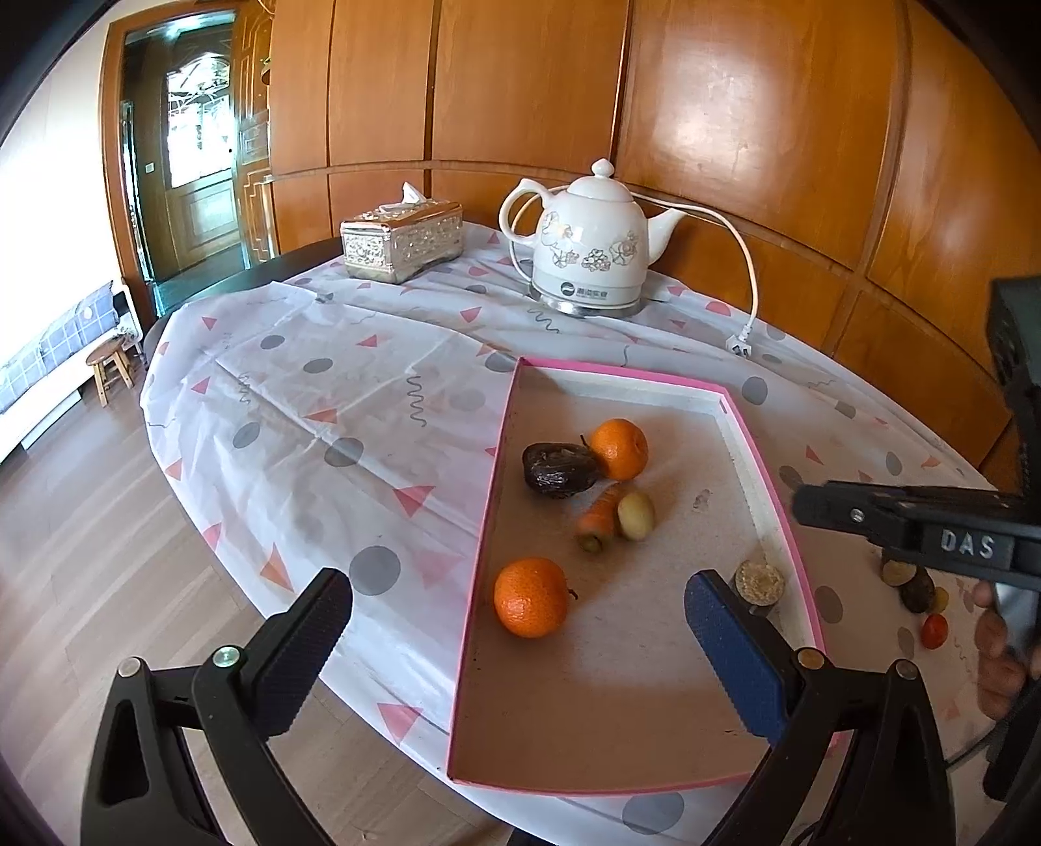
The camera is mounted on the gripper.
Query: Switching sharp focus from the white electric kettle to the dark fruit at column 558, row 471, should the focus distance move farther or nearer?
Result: nearer
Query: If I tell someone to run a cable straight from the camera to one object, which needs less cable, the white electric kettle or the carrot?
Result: the carrot
